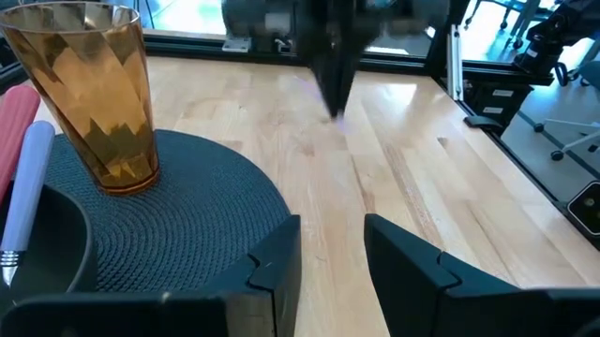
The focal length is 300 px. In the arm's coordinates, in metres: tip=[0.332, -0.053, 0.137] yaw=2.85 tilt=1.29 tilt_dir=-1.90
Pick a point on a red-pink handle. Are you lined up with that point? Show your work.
Red-pink handle: pixel (20, 106)
Going straight down, the gripper lands: below the image
Gap right in the image ≈ -0.199 m
Gap up in the image ≈ 0.114 m
Image right, in the arm's axes = (cos(yaw), sin(yaw)) = (cos(2.85), sin(2.85)) = (-0.958, 0.287)
Image up, in the arm's axes = (-sin(yaw), cos(yaw)) = (-0.287, -0.958)
Move = gap right * image right + gap up * image up = -0.199 * (-0.958, 0.287) + 0.114 * (-0.287, -0.958) = (0.158, -0.166) m
Goal = tip + move = (0.332, -0.053) + (0.158, -0.166) = (0.490, -0.219) m
Length of the move = sqrt(0.158^2 + (-0.166)^2) = 0.229 m
Lined up (within 0.02 m)? 0.229 >= 0.02, so no
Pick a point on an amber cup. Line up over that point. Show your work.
Amber cup: pixel (76, 41)
Going straight down, the gripper lands: below the image
Gap right in the image ≈ -0.167 m
Gap up in the image ≈ 0.141 m
Image right, in the arm's axes = (cos(yaw), sin(yaw)) = (cos(2.85), sin(2.85)) = (-0.958, 0.287)
Image up, in the arm's axes = (-sin(yaw), cos(yaw)) = (-0.287, -0.958)
Move = gap right * image right + gap up * image up = -0.167 * (-0.958, 0.287) + 0.141 * (-0.287, -0.958) = (0.120, -0.183) m
Goal = tip + move = (0.332, -0.053) + (0.120, -0.183) = (0.452, -0.236) m
Length of the move = sqrt(0.120^2 + (-0.183)^2) = 0.219 m
Lined up to begin with (within 0.02 m)? 0.219 >= 0.02, so no
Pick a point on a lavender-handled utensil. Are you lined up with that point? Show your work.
Lavender-handled utensil: pixel (38, 139)
Going straight down, the gripper lands: below the image
Gap right in the image ≈ -0.180 m
Gap up in the image ≈ 0.095 m
Image right, in the arm's axes = (cos(yaw), sin(yaw)) = (cos(2.85), sin(2.85)) = (-0.958, 0.287)
Image up, in the arm's axes = (-sin(yaw), cos(yaw)) = (-0.287, -0.958)
Move = gap right * image right + gap up * image up = -0.180 * (-0.958, 0.287) + 0.095 * (-0.287, -0.958) = (0.145, -0.143) m
Goal = tip + move = (0.332, -0.053) + (0.145, -0.143) = (0.477, -0.196) m
Length of the move = sqrt(0.145^2 + (-0.143)^2) = 0.204 m
Lined up (within 0.02 m)? 0.204 >= 0.02, so no
